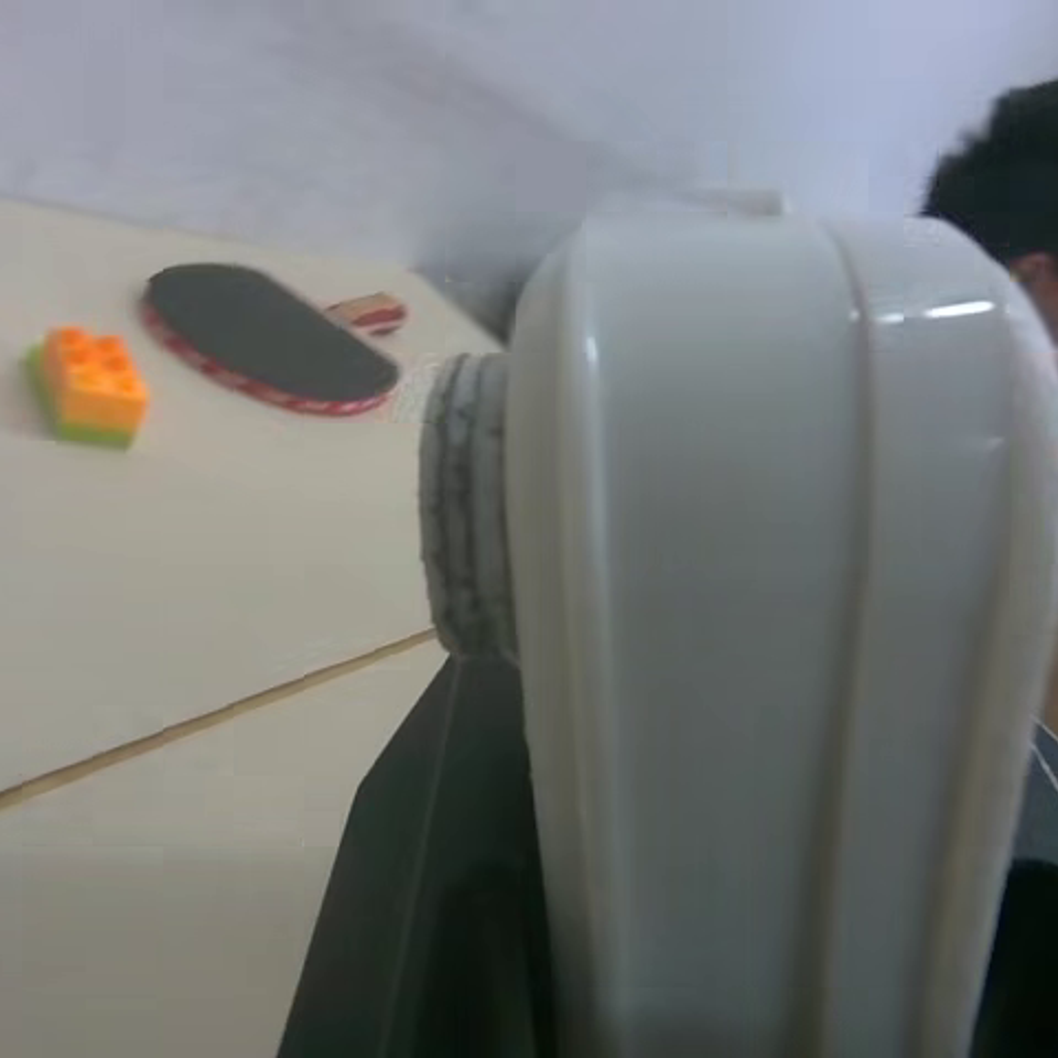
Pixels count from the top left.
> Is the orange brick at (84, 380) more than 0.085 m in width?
no
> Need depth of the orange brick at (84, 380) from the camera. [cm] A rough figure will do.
Its depth is about 33 cm.
